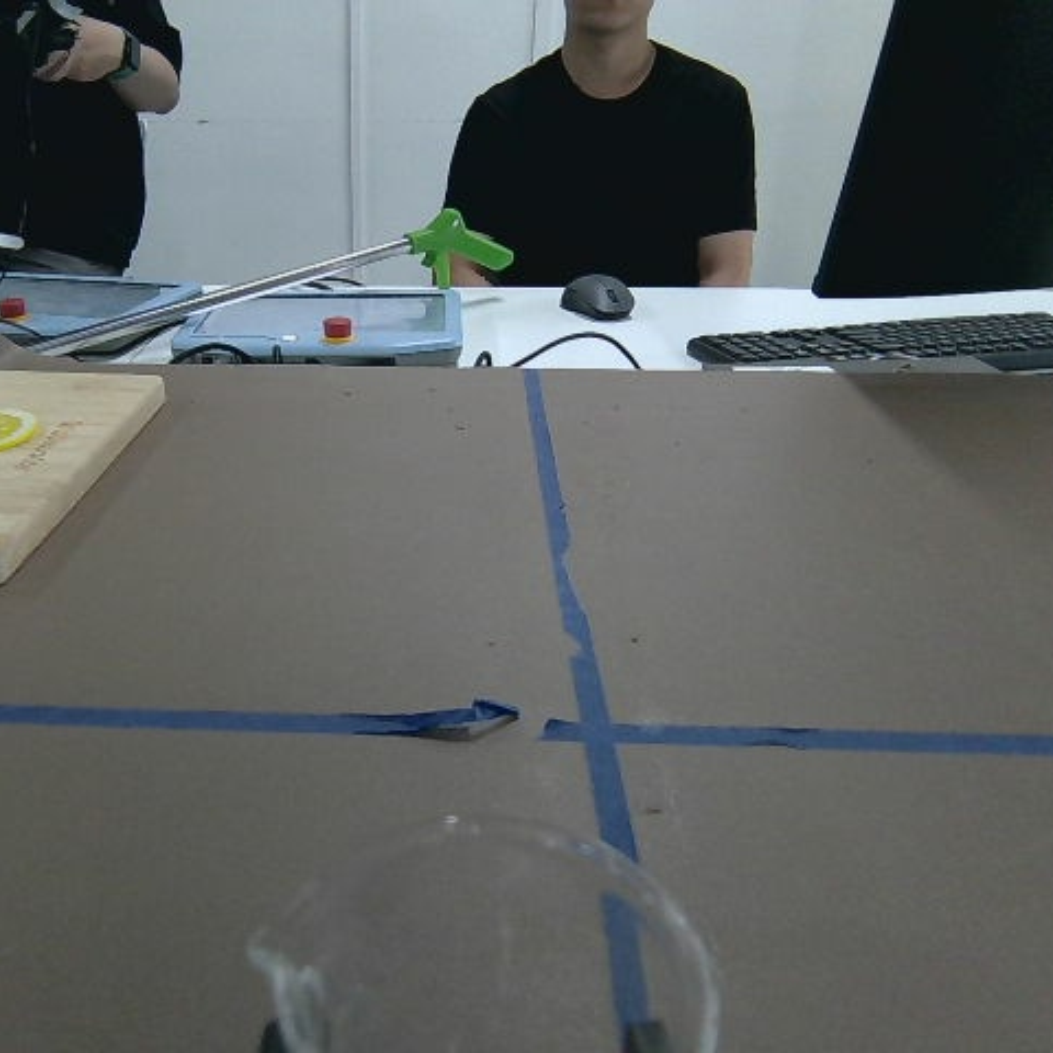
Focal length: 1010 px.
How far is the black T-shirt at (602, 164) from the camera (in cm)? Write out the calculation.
Physical size: about 46.0 cm
Edges: (453, 164), (753, 164)
Apparent size = 753 - 453 = 300 px
Distance = focal length * physical size / apparent size = 1010 * 46.0 / 300 = 154.9 cm
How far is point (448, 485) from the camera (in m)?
0.522
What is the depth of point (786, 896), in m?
0.276
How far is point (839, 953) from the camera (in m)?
0.259
